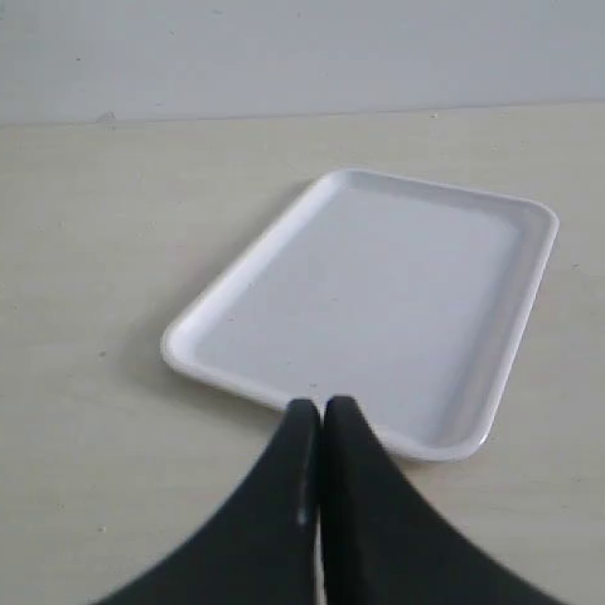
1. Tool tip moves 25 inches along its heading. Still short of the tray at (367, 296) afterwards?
nope
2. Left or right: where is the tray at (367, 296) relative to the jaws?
Hmm, right.
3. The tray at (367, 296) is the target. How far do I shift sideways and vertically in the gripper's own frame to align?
It's 1.3 inches right and 3.4 inches down in the gripper's frame.
